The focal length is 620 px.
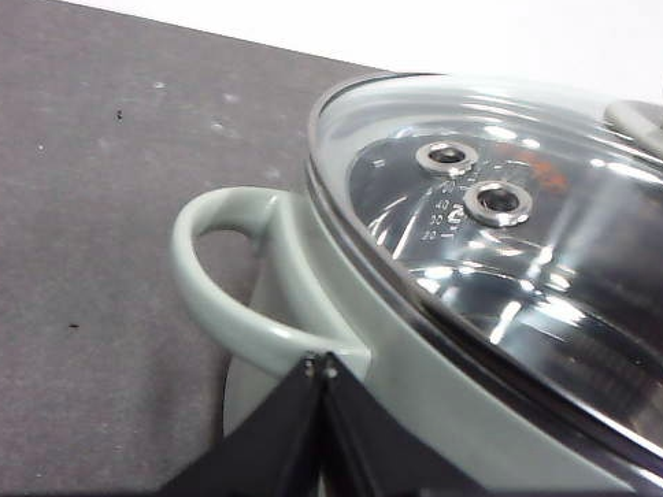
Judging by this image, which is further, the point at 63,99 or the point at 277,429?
the point at 63,99

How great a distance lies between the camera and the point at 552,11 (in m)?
0.796

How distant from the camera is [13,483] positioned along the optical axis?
224mm

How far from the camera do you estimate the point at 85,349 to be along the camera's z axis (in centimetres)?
28.1

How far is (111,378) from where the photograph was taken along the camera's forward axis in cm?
27.2

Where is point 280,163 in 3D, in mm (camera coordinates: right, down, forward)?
(-40, -67, 486)

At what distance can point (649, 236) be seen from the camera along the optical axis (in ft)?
0.888

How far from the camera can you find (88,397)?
26.1cm

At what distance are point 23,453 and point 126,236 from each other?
5.86 inches

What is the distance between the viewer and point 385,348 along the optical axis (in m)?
0.144

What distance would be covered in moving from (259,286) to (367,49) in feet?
2.133

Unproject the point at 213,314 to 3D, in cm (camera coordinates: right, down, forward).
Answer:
(-2.7, 1.5, 14.4)

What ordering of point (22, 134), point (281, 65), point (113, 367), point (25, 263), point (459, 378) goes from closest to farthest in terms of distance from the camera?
point (459, 378) < point (113, 367) < point (25, 263) < point (22, 134) < point (281, 65)

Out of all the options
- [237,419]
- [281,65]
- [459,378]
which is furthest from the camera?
[281,65]

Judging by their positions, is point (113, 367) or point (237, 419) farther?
point (113, 367)

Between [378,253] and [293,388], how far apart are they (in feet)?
0.164

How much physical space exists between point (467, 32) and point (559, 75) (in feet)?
0.522

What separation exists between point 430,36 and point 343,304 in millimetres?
701

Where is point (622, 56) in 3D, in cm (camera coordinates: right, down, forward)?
(39.7, -26.2, 86.1)

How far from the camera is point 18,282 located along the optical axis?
303 millimetres

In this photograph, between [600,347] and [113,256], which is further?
[113,256]

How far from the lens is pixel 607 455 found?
0.119 metres

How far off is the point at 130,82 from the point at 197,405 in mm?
356
